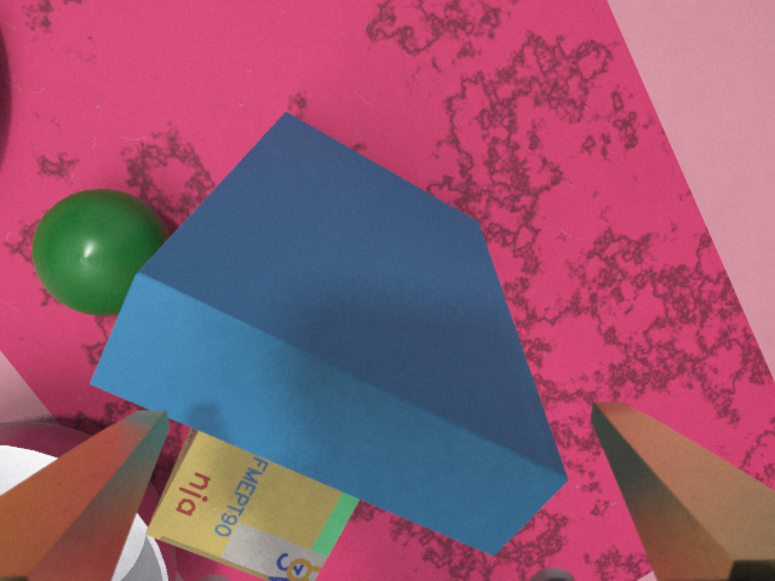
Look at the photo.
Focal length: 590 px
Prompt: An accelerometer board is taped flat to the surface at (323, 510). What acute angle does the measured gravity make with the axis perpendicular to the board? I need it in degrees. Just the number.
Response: 0

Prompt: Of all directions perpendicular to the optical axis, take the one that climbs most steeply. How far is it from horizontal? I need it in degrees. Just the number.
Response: 13

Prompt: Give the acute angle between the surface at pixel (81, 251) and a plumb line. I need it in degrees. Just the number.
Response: 81

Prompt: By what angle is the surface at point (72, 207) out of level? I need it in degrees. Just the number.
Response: 51

